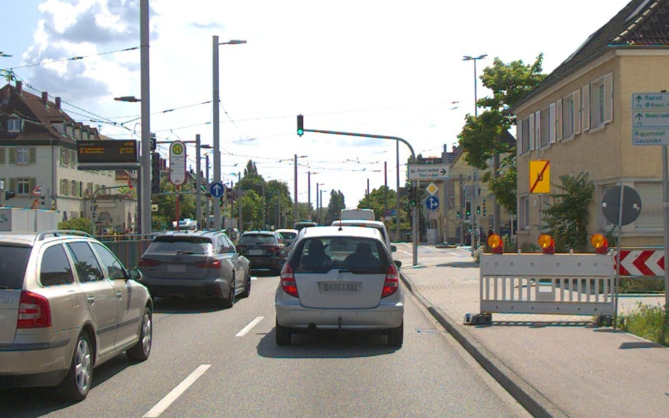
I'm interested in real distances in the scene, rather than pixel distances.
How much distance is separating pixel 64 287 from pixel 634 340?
732 centimetres

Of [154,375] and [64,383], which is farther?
[154,375]

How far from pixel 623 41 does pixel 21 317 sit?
20.7 m

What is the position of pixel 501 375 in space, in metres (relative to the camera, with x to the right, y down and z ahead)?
(1.79, 1.71, 9.73)

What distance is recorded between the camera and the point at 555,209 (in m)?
27.6

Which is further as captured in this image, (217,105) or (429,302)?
(217,105)

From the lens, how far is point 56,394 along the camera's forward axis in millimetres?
7646

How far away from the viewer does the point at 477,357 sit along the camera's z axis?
11.4 metres

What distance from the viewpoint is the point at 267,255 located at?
30.0m

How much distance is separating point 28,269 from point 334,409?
2.84 metres

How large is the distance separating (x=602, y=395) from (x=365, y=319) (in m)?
4.20

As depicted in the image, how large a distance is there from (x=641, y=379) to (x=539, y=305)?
5941mm

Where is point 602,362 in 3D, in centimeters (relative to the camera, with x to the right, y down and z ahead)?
(292, 159, 983)

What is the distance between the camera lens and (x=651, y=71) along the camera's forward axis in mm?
24549

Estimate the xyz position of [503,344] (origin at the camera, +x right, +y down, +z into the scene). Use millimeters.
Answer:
(2163, 1663, 11606)

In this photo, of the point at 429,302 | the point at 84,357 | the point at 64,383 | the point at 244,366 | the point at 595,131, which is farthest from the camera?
the point at 595,131

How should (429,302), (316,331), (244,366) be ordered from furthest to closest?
(429,302) > (316,331) > (244,366)

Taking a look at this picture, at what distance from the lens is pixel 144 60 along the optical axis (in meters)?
25.9

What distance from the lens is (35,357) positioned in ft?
23.2

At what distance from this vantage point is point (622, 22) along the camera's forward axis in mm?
30380

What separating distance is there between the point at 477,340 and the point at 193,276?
6820 mm

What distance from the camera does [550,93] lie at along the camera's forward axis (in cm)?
3145

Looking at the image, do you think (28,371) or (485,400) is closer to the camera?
(28,371)
